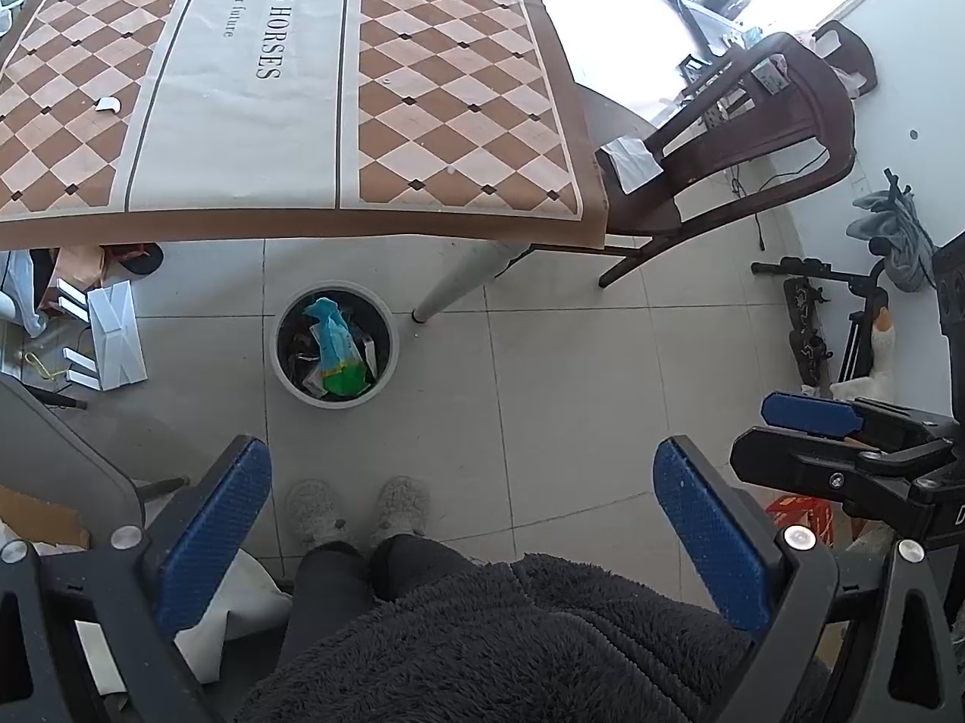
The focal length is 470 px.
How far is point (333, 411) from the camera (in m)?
1.061
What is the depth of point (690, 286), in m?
1.557
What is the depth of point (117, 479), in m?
0.525
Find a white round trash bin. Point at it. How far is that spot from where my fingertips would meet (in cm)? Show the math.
Where the fingertips would meet: at (458, 424), depth: about 13.1 cm
White round trash bin: at (369, 312), depth: about 91.6 cm
Forward = object depth - fingertip depth = 91.6 - 13.1 = 78.5 cm
Right of the fingertips: about -17.9 cm
Down from the fingertips: about -1.6 cm
Total distance = sqrt(forward^2 + right^2 + down^2) = sqrt(78.5^2 + (-17.9)^2 + (-1.6)^2) = 80.5 cm
